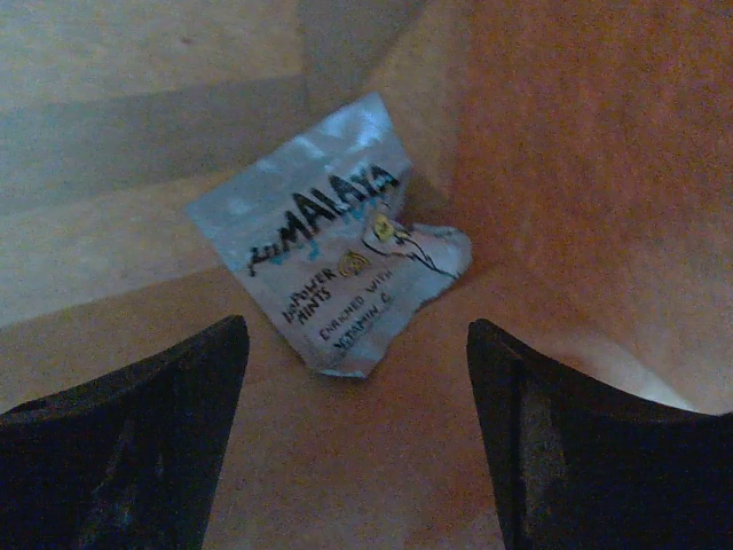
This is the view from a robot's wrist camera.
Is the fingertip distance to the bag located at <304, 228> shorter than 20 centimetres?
Yes

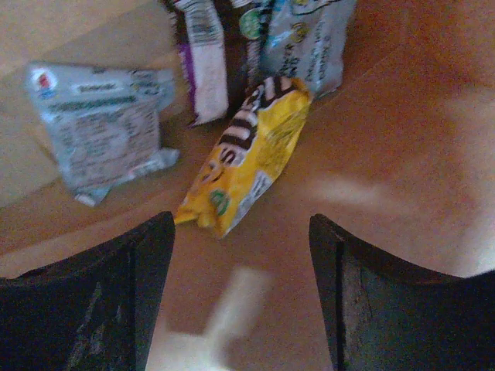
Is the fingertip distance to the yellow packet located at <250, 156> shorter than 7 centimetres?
Yes

